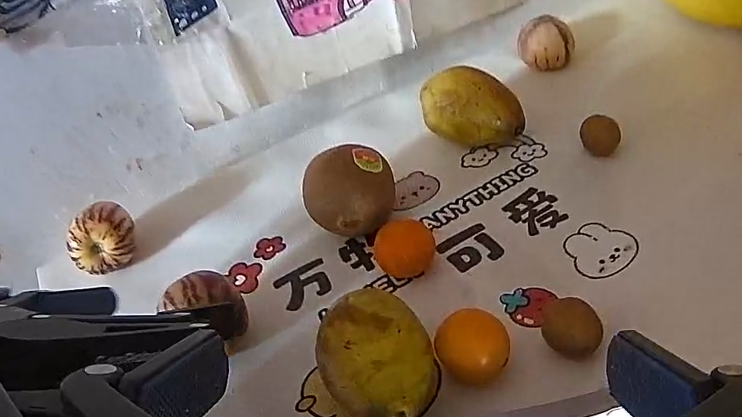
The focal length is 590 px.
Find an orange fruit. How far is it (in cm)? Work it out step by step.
Position in the image: (473, 346)
Opposite edges: (444, 318), (501, 374)
Span in the image = √((501 − 444)² + (374 − 318)²) = 80 px
True span ≈ 3.7 cm
Depth = focal length × true span / span in the image = 590 × 3.7 / 80 = 27.3 cm
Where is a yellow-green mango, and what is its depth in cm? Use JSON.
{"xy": [376, 360], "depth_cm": 23.4}
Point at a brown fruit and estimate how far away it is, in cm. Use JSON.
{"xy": [572, 325], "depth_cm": 25.8}
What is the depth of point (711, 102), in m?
0.391
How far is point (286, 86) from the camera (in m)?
0.435
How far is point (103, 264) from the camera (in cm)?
36.9
